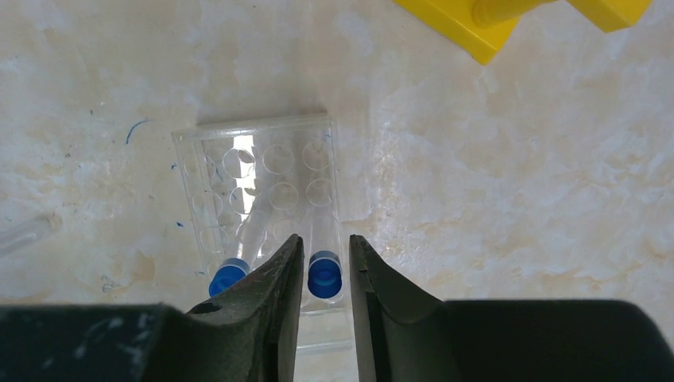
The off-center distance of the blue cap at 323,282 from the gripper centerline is 0.1 centimeters to the left.
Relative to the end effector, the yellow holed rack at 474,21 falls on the right.
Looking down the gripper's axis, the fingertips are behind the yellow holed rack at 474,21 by 9.7 centimeters.
